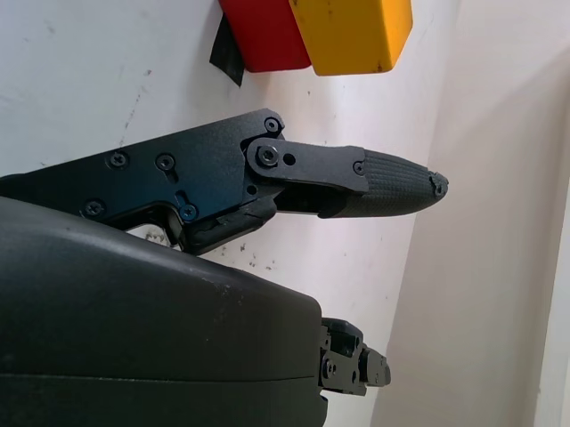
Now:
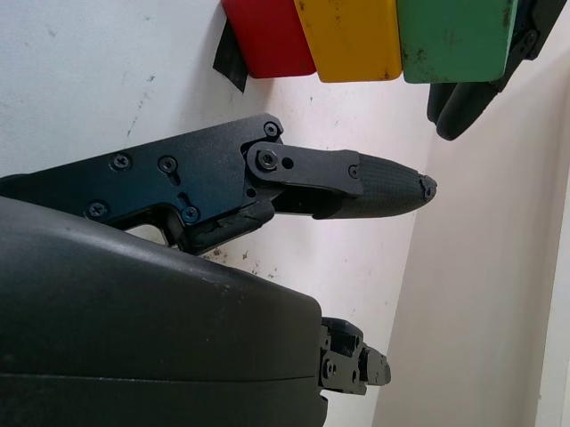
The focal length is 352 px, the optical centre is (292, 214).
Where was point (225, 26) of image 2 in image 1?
[221, 21]
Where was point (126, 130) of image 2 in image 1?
[124, 122]
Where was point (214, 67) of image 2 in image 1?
[210, 61]
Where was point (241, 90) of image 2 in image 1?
[238, 84]
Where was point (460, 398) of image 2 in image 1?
[460, 391]
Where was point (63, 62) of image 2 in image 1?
[62, 57]
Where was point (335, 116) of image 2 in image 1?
[333, 111]
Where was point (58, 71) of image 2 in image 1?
[57, 66]
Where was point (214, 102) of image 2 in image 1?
[211, 97]
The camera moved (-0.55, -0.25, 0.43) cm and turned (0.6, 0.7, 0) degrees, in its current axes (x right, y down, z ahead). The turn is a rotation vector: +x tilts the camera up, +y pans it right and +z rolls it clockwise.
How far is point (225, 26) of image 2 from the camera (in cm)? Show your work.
Match in image 1: (221, 21)
Lens distortion: small
Corrected for the turn = (221, 21) rotated by (-0.6, -0.7, 0) degrees = (217, 25)
Parallax in x = 217 - 225 = -8 px, too small to triangulate
Estimated depth: about 20.7 cm
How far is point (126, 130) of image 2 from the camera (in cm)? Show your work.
Match in image 1: (124, 122)
Lens distortion: small
Corrected for the turn = (124, 122) rotated by (-0.6, -0.7, 0) degrees = (119, 125)
Parallax in x = 119 - 126 = -7 px, too small to triangulate
Estimated depth: about 16.4 cm
